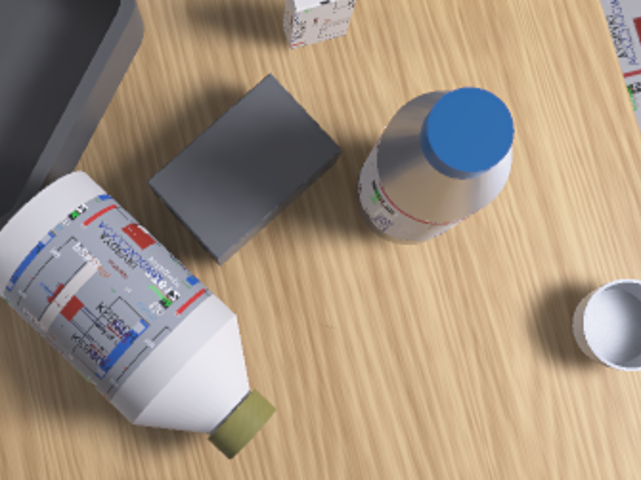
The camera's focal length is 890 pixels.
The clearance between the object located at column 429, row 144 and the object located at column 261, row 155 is 0.012 m.
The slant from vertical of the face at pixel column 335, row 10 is 1°.
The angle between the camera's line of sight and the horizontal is 81°.
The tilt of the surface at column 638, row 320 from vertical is 89°.
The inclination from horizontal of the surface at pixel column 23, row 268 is 26°.
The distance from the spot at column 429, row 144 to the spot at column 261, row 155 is 0.110 m.
